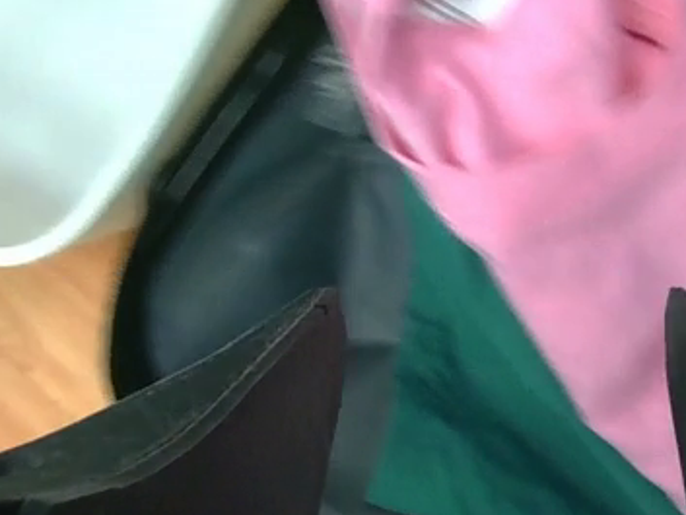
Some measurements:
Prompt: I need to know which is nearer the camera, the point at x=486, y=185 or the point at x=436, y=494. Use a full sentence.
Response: Between the point at x=436, y=494 and the point at x=486, y=185, the nearer to the camera turns out to be the point at x=486, y=185.

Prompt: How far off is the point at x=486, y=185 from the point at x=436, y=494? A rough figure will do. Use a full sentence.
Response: A straight line from the point at x=436, y=494 to the point at x=486, y=185 would be 14 cm long.

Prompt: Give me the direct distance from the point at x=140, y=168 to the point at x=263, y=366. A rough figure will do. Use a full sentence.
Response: Taking depth into account, the point at x=140, y=168 and the point at x=263, y=366 are 32 cm apart.

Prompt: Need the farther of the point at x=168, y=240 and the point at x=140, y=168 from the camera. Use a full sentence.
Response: As for the point at x=168, y=240 and the point at x=140, y=168, the farther away is the point at x=140, y=168.

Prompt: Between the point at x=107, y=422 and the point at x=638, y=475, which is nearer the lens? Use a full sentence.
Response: From the camera's viewpoint, the closer of the point at x=638, y=475 and the point at x=107, y=422 is the point at x=107, y=422.

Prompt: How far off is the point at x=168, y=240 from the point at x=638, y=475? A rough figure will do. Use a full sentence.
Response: The estimated distance from the point at x=168, y=240 to the point at x=638, y=475 is 21 cm.

